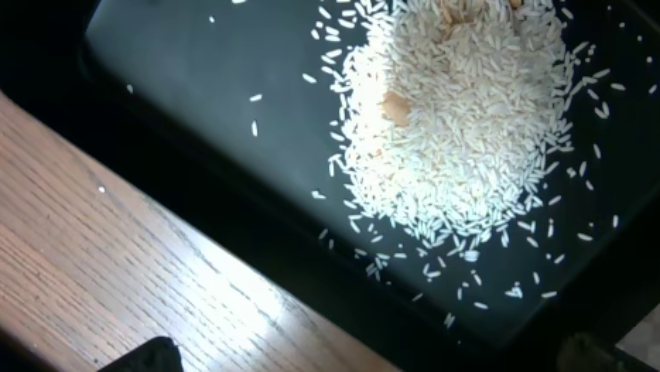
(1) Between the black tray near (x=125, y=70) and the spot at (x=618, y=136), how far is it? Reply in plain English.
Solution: Straight-line distance, the spot at (x=618, y=136) to the black tray near (x=125, y=70): 223 millimeters.
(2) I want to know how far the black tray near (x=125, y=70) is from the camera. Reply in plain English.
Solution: From the look of it, the black tray near (x=125, y=70) is 215 millimeters from the camera.
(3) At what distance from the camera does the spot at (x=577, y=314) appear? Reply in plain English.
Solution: From the lens, the spot at (x=577, y=314) is about 205 millimeters away.
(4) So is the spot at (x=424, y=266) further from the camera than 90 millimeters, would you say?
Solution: yep
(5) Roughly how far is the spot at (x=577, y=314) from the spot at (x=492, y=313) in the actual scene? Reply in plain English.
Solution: The distance separating the spot at (x=577, y=314) and the spot at (x=492, y=313) is roughly 39 millimeters.
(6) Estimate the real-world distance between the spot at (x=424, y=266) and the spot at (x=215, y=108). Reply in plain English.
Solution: From the spot at (x=424, y=266) to the spot at (x=215, y=108) it is 123 millimeters.
